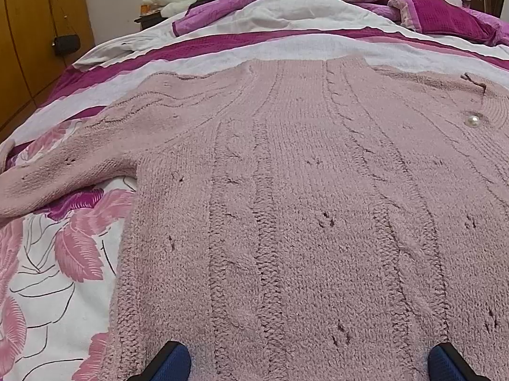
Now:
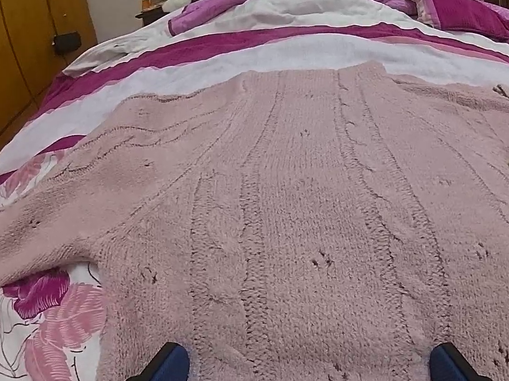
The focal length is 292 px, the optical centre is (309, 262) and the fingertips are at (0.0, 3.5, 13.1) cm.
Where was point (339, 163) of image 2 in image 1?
[326, 116]
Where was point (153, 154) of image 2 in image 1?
[179, 111]
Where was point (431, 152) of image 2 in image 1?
[400, 112]
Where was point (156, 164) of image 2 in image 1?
[182, 116]
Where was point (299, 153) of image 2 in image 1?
[296, 110]
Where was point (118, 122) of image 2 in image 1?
[147, 89]
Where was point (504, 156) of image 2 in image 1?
[461, 117]
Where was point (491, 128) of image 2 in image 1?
[453, 101]
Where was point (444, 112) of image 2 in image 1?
[413, 89]
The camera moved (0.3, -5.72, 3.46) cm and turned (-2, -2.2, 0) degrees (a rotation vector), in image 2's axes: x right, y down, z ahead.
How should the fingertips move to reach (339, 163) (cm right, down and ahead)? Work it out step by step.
Same point in image 1: (326, 116)
Lens distortion: too large to triangulate
Estimated depth ≈ 14.6 cm
Right of the camera ≈ 1.5 cm
Down from the camera ≈ -5.1 cm
Offset = (right, down, depth) - fingertips = (1.5, -5.1, 14.6) - (0.0, 3.5, 13.1) = (1.5, -8.6, 1.5) cm
Between the fingers? no
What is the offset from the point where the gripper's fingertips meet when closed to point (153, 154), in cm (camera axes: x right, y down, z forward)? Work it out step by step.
Same point in image 1: (179, 111)
Lens distortion: too large to triangulate
Estimated depth ≈ 15.5 cm
Right of the camera ≈ -9.8 cm
Down from the camera ≈ -6.8 cm
Offset = (right, down, depth) - fingertips = (-9.8, -6.8, 15.5) - (0.0, 3.5, 13.1) = (-9.8, -10.3, 2.4) cm
Between the fingers? no
